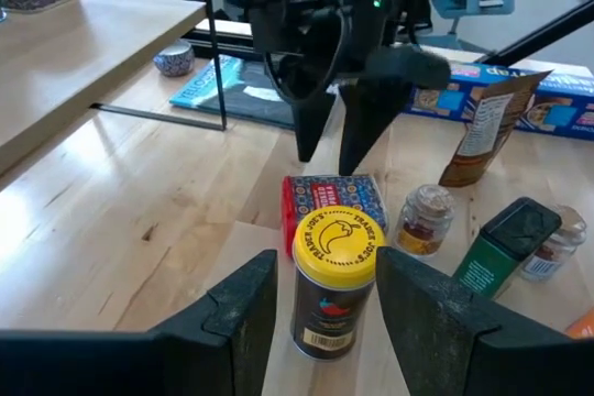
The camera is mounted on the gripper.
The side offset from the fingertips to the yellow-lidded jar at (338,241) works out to 1.5 cm right.
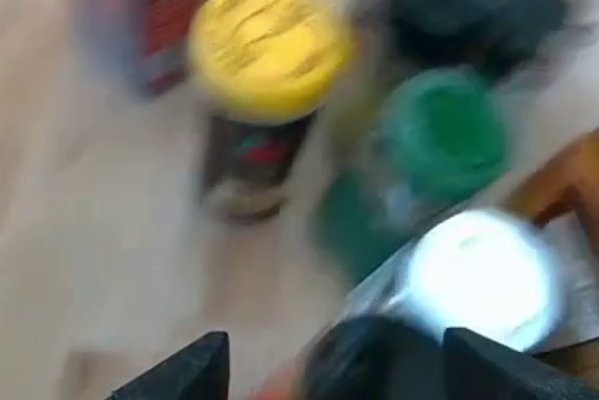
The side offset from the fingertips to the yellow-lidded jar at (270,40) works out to 1.4 cm left.
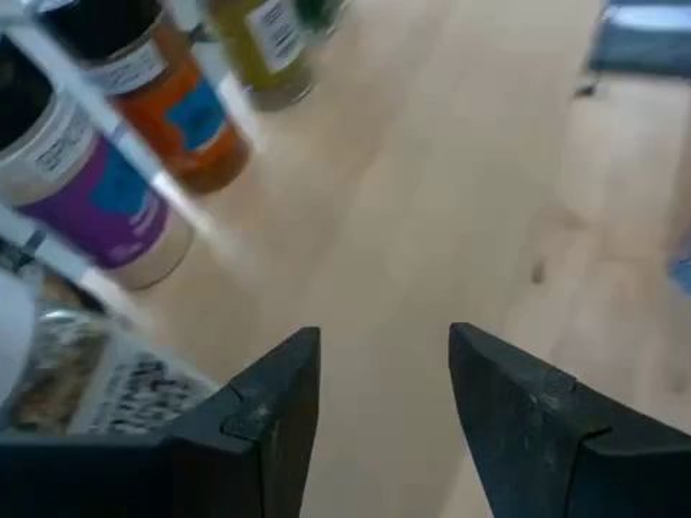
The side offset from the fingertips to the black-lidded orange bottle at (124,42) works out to 9.0 cm left.
